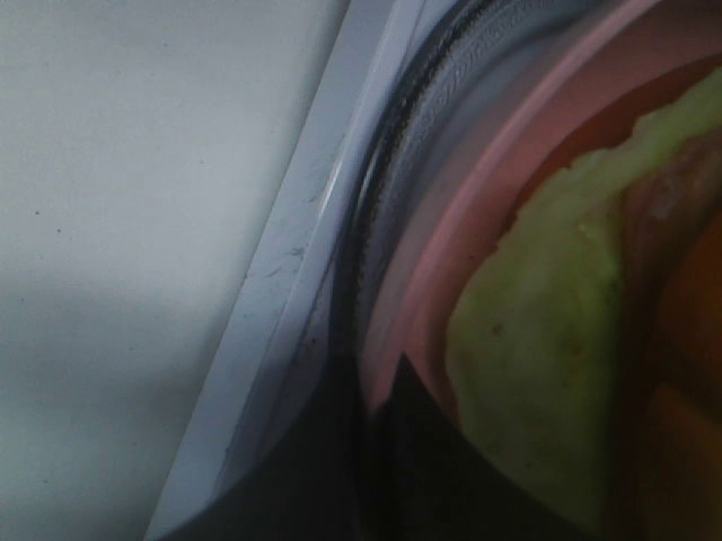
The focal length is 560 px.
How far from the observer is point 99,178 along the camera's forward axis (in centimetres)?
15.2

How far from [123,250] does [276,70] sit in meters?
0.071

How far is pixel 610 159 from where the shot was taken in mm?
128

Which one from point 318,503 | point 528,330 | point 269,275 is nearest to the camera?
point 318,503

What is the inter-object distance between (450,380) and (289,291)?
4.4 cm

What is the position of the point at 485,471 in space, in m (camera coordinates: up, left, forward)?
(-0.029, -0.016, 0.075)

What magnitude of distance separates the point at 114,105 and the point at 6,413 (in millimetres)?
85

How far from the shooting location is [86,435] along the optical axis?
0.517 feet

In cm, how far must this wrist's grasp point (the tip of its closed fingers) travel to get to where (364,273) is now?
3.6

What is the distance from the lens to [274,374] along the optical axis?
0.454 feet

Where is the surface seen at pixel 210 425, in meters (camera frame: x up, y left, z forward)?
(-0.046, 0.039, 0.147)

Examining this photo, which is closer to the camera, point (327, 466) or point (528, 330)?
point (327, 466)

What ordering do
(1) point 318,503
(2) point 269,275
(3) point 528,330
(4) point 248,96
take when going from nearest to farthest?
(1) point 318,503 → (3) point 528,330 → (2) point 269,275 → (4) point 248,96

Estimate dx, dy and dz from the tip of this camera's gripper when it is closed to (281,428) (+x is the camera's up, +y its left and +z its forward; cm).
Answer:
(-1.3, 2.0, 2.0)

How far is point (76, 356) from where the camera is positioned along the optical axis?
0.154 m

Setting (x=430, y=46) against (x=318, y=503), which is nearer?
(x=318, y=503)

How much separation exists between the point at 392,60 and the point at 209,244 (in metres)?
0.076

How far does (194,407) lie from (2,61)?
0.350 ft

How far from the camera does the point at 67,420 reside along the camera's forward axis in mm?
154

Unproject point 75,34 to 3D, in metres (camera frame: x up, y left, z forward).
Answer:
(0.054, 0.072, 0.144)

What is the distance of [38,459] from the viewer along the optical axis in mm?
152

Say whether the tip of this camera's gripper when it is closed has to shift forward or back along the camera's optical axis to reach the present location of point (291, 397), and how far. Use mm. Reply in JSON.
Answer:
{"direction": "forward", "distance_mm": 21}

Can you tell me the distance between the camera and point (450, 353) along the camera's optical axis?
12.8 cm

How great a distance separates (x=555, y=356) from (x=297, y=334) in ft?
0.203

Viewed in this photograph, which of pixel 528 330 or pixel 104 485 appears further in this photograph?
pixel 104 485

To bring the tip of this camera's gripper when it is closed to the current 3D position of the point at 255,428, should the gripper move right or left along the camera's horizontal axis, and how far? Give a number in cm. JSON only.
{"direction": "left", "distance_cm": 2.6}

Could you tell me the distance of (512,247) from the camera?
127 millimetres
